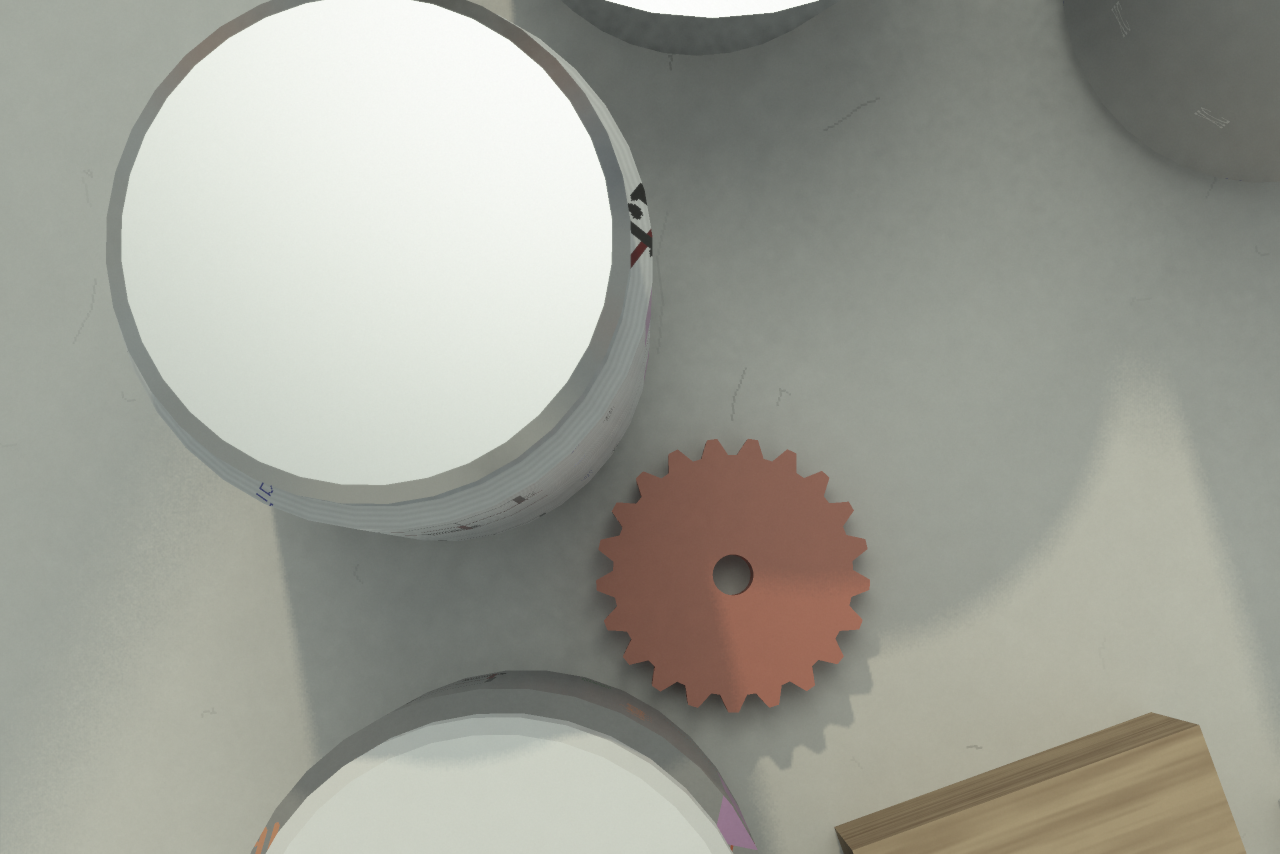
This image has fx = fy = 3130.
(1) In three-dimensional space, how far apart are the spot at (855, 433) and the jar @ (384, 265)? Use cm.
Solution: 15.5 centimeters
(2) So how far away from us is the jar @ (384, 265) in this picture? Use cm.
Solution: 33.9 centimeters
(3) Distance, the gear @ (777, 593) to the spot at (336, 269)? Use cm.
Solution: 14.4 centimeters
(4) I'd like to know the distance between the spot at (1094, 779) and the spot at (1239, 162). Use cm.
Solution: 9.4 centimeters
